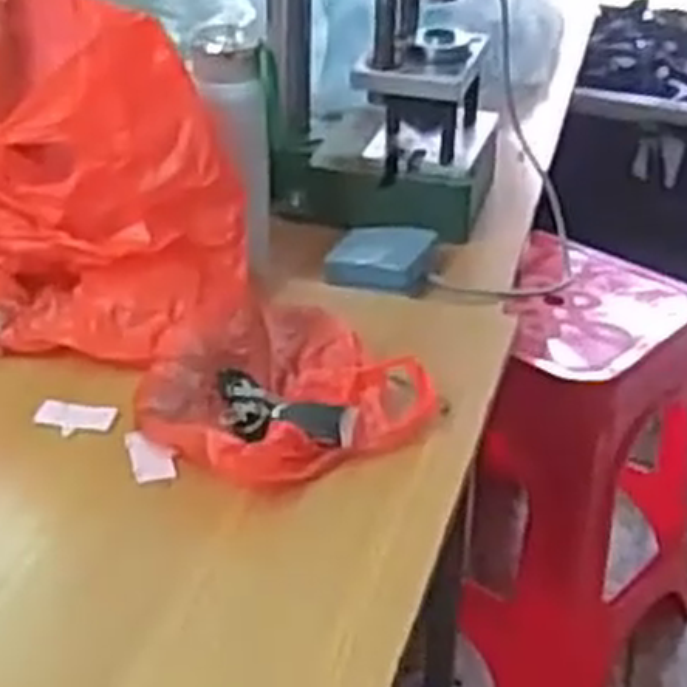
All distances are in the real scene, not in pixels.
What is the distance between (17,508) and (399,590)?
0.805ft

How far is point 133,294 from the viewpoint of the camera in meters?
0.93

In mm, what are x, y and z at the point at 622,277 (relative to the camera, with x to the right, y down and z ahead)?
(377, -90, 1678)

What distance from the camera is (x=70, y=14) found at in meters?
0.89

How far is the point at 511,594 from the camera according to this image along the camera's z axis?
1.57 m

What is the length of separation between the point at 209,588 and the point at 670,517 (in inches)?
50.44

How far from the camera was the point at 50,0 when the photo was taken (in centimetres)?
89.4

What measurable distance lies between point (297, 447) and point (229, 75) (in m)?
0.34

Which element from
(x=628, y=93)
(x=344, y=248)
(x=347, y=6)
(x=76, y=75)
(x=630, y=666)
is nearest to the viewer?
(x=76, y=75)

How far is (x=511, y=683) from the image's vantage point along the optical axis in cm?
161.2

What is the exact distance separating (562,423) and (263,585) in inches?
33.77

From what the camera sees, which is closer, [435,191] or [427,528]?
[427,528]

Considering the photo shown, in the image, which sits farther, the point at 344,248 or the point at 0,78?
the point at 344,248

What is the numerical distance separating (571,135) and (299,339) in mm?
1916

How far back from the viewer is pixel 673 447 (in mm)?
1833

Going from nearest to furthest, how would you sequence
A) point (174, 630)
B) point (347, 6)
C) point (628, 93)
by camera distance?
point (174, 630), point (347, 6), point (628, 93)

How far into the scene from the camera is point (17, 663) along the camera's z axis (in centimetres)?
65.4

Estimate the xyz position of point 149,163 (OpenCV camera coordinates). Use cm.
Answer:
(-14.9, -13.9, 93.0)

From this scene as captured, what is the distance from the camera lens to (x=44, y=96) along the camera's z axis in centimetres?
89.0

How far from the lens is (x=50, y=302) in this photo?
3.017 ft

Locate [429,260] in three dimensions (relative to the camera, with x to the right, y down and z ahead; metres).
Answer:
(0.075, -0.073, 1.075)

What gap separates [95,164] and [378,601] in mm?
413

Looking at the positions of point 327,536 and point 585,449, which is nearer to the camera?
point 327,536
